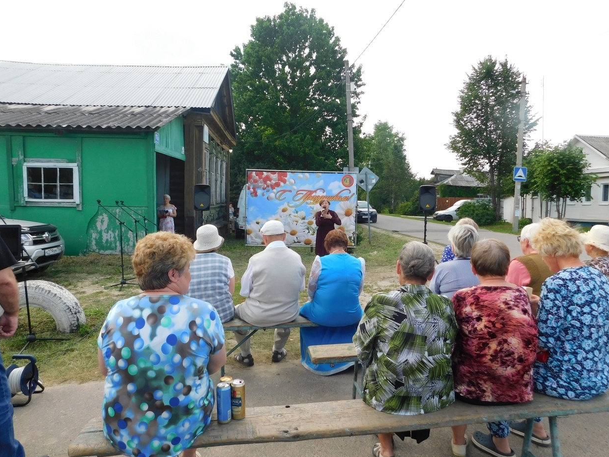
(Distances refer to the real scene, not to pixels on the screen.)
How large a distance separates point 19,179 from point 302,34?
843 inches

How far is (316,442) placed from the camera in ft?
9.52

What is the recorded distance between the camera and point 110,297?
6546 millimetres

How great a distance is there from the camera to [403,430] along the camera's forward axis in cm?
227

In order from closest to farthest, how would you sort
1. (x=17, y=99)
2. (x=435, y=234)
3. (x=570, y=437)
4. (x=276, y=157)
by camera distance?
(x=570, y=437) → (x=17, y=99) → (x=435, y=234) → (x=276, y=157)

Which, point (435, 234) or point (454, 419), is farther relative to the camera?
point (435, 234)

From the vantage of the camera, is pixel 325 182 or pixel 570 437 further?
pixel 325 182

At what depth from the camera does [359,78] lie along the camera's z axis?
28896 mm

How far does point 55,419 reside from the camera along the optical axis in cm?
313

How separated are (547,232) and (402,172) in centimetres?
5079

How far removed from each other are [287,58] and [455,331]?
90.2 feet

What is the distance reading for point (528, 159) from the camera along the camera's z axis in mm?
22182

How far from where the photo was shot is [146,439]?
1.88 m

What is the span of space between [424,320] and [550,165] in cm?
1980

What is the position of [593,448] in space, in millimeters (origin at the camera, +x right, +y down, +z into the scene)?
(1947, 1480, 2836)

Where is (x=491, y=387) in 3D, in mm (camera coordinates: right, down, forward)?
(1057, 897, 2384)

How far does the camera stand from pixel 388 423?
2.26 m

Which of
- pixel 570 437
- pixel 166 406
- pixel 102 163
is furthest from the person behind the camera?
pixel 102 163

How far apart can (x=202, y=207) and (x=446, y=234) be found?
12037mm

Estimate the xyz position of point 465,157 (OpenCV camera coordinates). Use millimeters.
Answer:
(10797, -4765, 28131)

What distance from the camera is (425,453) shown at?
2.77 metres

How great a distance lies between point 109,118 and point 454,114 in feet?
78.5

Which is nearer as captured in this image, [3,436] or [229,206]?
[3,436]
